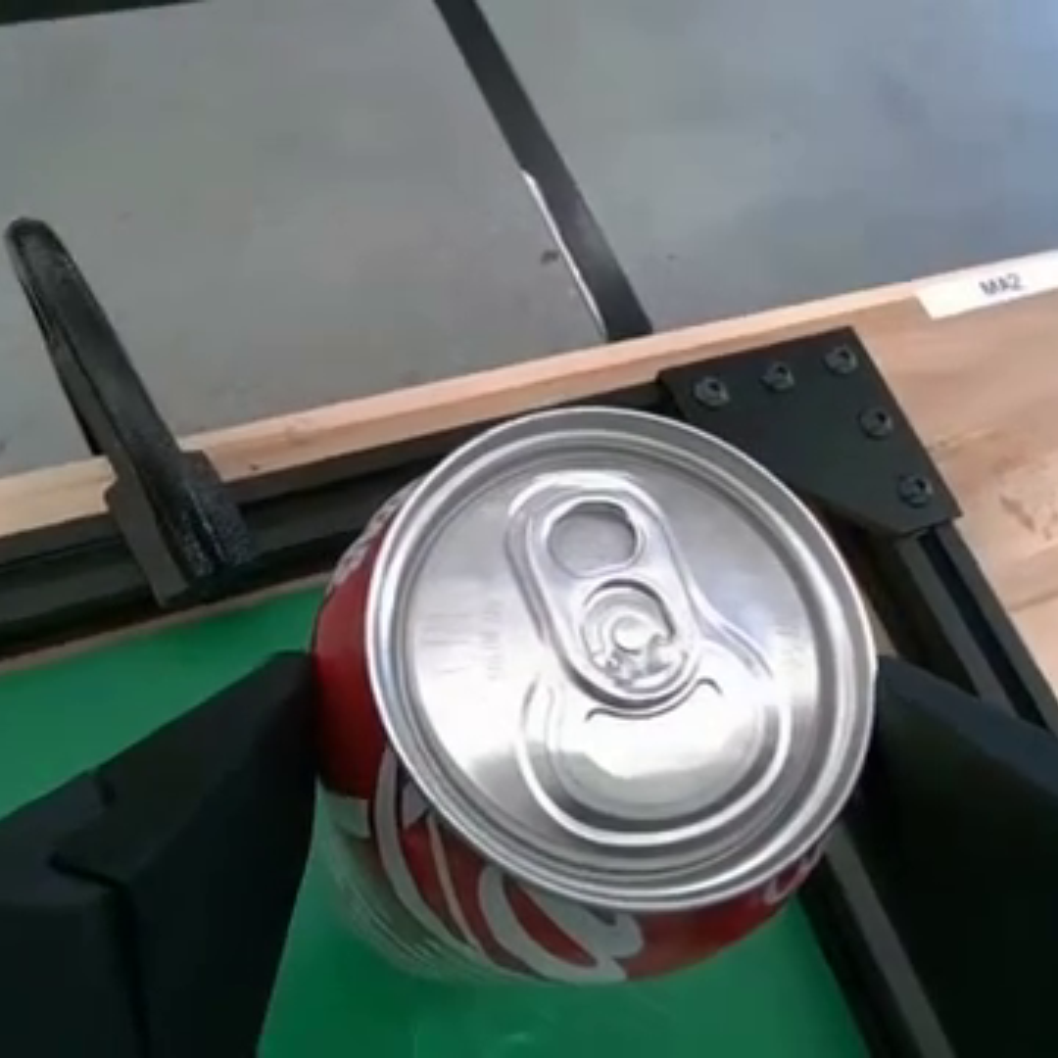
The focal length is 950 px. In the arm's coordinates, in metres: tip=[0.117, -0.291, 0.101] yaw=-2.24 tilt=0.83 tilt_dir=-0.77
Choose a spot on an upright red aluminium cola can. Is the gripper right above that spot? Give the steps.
Upright red aluminium cola can: pixel (592, 692)
Going straight down, the gripper lands at: (591, 695)
Offset right in the picture: about -0.003 m
Offset up in the picture: about -0.004 m
Picture right, in the arm's axes = (cos(yaw), sin(yaw)) = (cos(-2.24), sin(-2.24)) = (-0.620, -0.784)
Picture up, in the arm's axes = (-sin(yaw), cos(yaw)) = (0.784, -0.620)
Move = offset right * picture right + offset up * picture up = -0.003 * (-0.620, -0.784) + (-0.004) * (0.784, -0.620) = (-0.001, 0.005) m
New position = tip + move = (0.117, -0.291) + (-0.001, 0.005) = (0.116, -0.286) m
Length of the move = sqrt((-0.001)^2 + 0.005^2) = 0.005 m
Lined up (within 0.02 m)? 0.005 < 0.02, so yes
